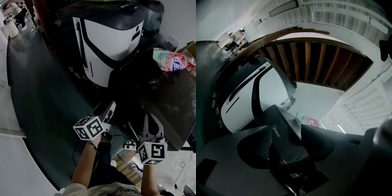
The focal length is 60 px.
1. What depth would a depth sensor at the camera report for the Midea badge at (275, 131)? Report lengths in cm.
19
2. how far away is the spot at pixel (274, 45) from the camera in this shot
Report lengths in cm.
93
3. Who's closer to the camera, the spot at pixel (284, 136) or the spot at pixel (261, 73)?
spot at pixel (284, 136)
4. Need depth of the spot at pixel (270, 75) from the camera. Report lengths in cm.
47
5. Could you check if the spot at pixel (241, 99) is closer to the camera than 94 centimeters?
Yes
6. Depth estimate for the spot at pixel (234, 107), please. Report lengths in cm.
37
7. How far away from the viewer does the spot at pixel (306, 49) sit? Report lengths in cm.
91
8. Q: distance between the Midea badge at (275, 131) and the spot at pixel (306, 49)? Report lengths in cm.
130
